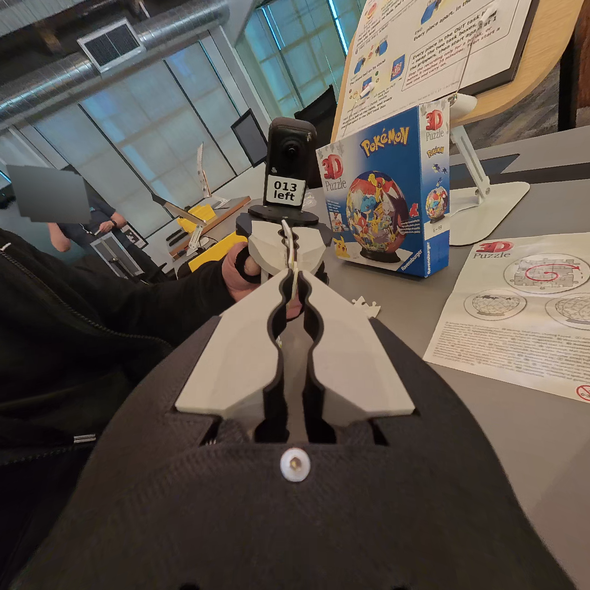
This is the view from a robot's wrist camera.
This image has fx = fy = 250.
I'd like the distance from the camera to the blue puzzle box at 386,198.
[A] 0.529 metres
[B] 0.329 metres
[B] 0.329 metres
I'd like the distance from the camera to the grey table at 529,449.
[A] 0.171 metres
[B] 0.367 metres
[A] 0.171 metres
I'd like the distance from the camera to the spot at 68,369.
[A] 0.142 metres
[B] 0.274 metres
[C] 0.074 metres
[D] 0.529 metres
[B] 0.274 metres
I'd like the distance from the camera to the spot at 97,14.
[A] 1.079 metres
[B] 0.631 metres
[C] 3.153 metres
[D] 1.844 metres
[C] 3.153 metres
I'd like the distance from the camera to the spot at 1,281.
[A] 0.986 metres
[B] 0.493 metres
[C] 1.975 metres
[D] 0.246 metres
[D] 0.246 metres
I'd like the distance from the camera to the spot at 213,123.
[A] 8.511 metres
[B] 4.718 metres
[B] 4.718 metres
